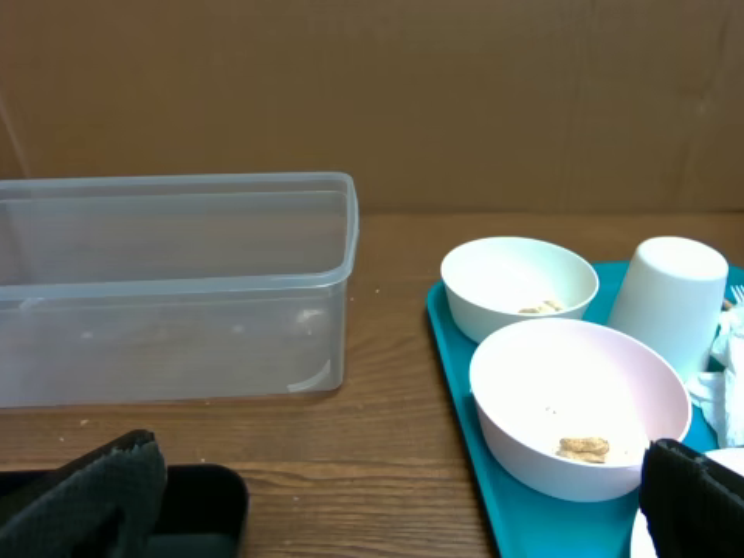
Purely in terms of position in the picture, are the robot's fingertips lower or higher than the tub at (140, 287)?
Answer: In the picture, the robot's fingertips appear lower than the tub at (140, 287).
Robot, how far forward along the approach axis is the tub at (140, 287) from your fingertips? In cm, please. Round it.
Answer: It's 18 cm.
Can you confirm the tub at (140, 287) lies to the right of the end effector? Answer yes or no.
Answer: No
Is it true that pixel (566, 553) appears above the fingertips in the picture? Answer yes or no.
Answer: No.
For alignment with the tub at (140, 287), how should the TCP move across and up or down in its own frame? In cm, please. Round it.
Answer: Go 15 cm left and 5 cm down.
